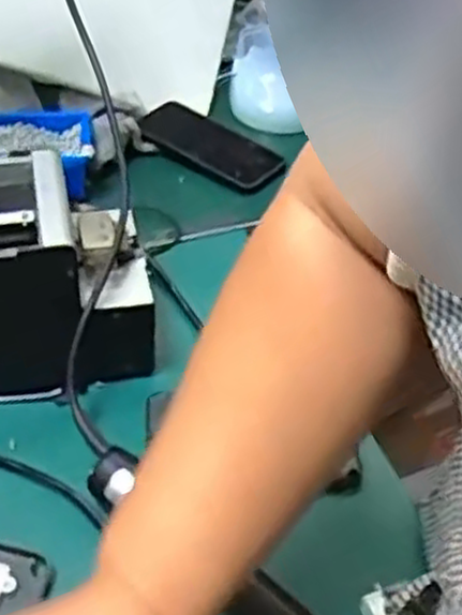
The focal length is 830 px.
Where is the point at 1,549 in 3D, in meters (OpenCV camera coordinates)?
(-0.150, 0.156, 0.555)

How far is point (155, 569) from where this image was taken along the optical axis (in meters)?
0.358

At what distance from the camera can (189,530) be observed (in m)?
0.361

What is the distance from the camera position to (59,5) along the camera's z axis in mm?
1261

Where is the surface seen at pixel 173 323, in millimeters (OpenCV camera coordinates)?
(-48, 12, 693)

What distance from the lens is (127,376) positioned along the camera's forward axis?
0.677 m

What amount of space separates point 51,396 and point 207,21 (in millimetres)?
834

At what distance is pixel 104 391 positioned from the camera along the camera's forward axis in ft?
2.194

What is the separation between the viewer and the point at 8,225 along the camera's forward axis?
2.049ft

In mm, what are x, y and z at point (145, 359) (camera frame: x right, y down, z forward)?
(-69, 40, 671)

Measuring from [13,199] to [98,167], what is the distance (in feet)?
0.699

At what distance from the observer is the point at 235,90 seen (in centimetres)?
99.7

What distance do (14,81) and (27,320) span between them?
449mm

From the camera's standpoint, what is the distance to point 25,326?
0.655 meters

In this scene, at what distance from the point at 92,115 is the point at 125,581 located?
640 mm

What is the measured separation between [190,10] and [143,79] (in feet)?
0.439

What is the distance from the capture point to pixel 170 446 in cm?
38.3
